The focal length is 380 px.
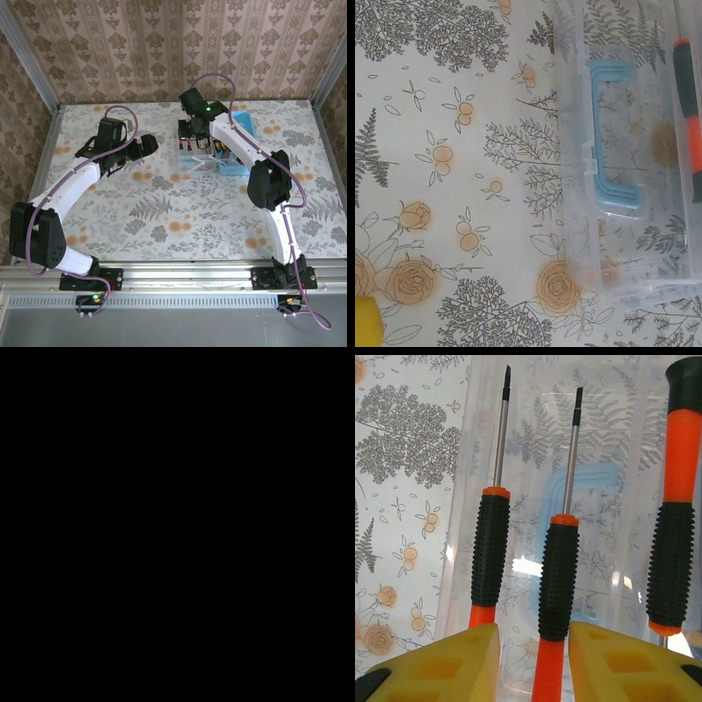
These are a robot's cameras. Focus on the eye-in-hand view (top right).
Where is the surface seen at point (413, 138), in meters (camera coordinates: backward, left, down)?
(-0.249, 0.074, -0.023)

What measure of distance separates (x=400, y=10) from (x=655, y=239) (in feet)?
0.890

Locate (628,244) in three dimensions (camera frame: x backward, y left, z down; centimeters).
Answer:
(-31.5, -8.6, 6.1)

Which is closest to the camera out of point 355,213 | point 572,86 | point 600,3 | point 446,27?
point 355,213

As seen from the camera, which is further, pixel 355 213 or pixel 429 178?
pixel 429 178

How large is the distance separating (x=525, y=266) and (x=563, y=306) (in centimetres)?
4.4

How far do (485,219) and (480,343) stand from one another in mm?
81

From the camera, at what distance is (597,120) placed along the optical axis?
1.038ft

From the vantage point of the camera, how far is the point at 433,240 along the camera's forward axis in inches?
9.64

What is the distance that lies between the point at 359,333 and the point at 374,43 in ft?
0.678

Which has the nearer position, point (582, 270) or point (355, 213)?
point (355, 213)

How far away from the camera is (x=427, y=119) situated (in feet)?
0.837

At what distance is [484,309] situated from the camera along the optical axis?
25.2 centimetres

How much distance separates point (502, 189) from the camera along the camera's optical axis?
0.889 ft

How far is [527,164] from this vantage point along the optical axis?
283 millimetres

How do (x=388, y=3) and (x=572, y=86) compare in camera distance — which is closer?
(x=388, y=3)

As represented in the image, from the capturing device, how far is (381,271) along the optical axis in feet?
0.751

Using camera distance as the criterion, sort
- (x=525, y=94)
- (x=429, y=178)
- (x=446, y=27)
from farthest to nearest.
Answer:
(x=525, y=94), (x=446, y=27), (x=429, y=178)

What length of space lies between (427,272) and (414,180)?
0.191ft

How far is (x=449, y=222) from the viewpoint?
25.1 centimetres

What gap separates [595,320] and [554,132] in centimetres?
15.1

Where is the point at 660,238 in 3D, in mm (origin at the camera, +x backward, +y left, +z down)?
(-333, -121, 59)

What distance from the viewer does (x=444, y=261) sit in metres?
0.246
